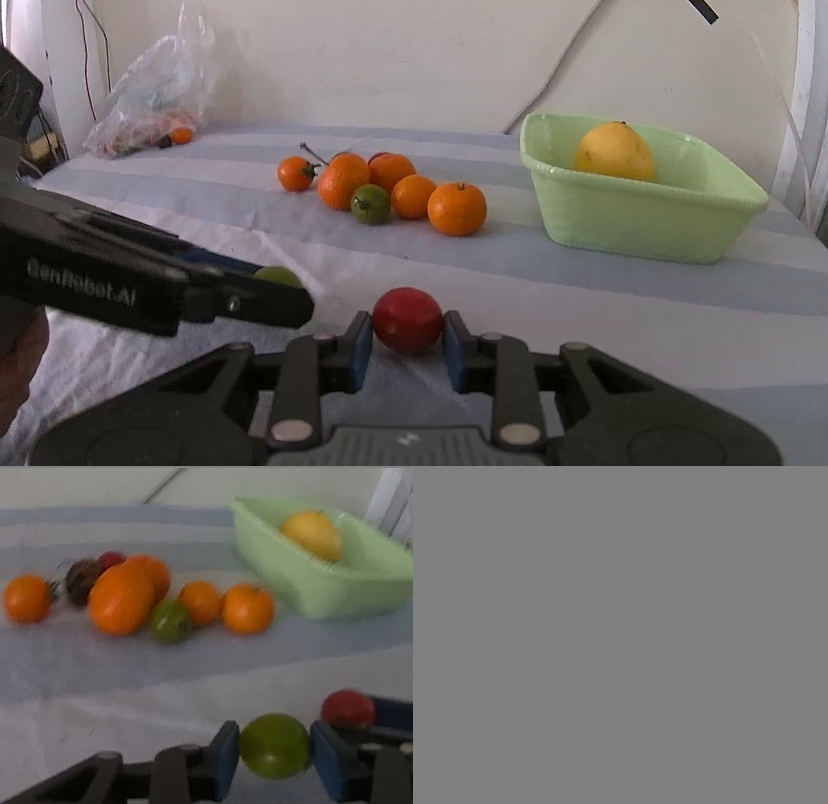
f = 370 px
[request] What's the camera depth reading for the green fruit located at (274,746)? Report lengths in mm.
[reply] 130 mm.
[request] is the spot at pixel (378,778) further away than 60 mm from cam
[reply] Yes.
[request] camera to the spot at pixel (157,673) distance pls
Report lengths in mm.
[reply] 212 mm.
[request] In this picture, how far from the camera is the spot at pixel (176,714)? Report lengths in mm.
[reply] 191 mm.
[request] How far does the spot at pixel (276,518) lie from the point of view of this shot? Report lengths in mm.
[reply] 382 mm.
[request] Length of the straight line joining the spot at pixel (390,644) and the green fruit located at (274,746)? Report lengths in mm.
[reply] 207 mm.
